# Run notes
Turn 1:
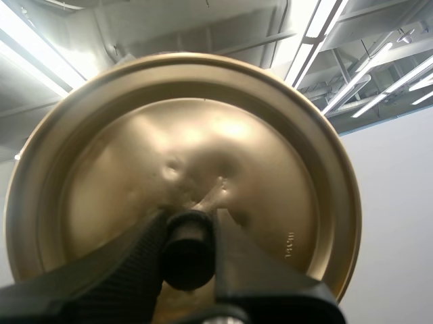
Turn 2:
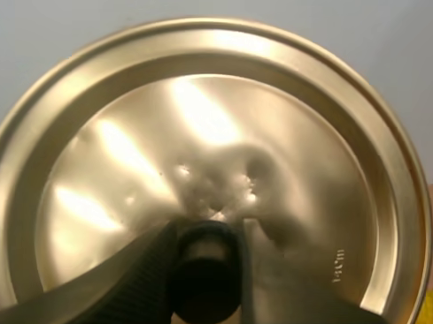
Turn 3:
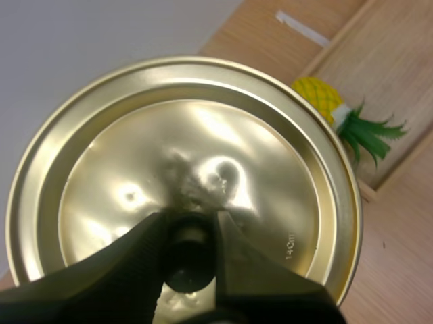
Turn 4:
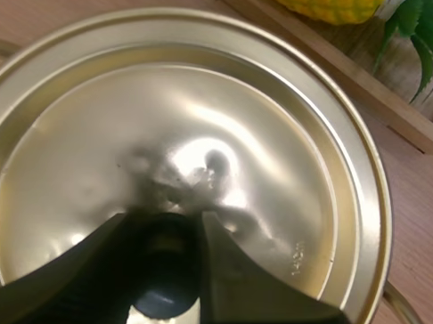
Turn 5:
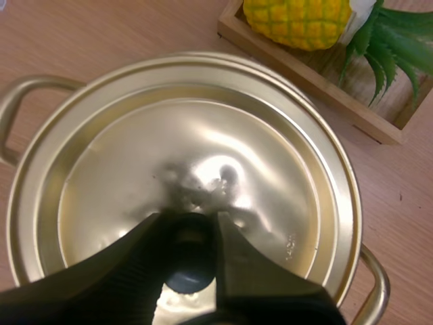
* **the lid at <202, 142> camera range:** 14 cm
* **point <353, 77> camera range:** 20 cm
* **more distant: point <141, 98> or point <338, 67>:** point <338, 67>
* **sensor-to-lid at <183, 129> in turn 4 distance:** 14 cm
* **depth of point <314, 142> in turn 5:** 13 cm
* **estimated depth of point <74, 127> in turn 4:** 13 cm
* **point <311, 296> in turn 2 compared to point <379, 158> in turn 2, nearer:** point <311, 296> in turn 2
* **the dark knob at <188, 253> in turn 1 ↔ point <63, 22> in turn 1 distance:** 204 cm
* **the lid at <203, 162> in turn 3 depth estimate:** 14 cm
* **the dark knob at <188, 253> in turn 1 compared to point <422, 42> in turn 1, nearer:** the dark knob at <188, 253> in turn 1
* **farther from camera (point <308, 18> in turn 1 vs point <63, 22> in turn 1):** point <308, 18> in turn 1
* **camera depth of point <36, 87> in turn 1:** 192 cm
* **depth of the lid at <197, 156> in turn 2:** 14 cm
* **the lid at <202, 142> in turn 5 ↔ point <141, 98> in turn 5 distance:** 4 cm
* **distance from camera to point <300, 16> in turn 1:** 203 cm
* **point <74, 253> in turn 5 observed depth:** 14 cm
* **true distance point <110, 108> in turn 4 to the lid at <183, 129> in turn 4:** 3 cm
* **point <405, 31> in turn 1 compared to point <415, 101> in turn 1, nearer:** point <405, 31> in turn 1
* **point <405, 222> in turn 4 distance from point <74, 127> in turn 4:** 20 cm
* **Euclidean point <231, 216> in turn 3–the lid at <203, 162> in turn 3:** 3 cm
